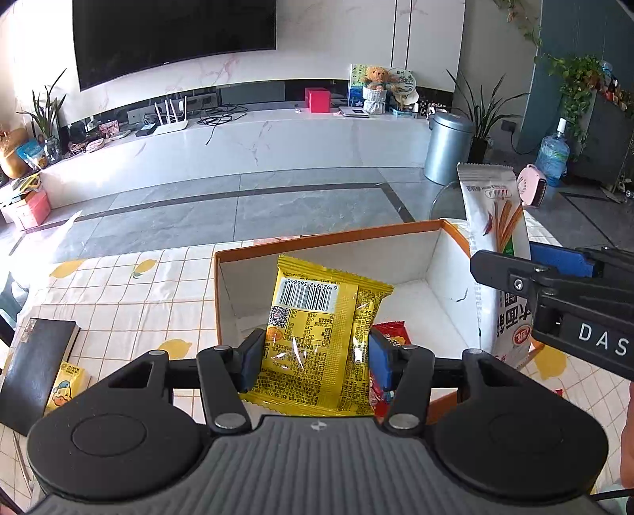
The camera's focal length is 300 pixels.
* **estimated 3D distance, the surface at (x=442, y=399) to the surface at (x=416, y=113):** 1.78 meters
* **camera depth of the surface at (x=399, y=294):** 0.40 meters
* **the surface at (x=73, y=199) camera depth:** 1.34 meters
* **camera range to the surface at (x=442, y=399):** 0.18 meters
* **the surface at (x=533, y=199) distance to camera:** 1.38 meters
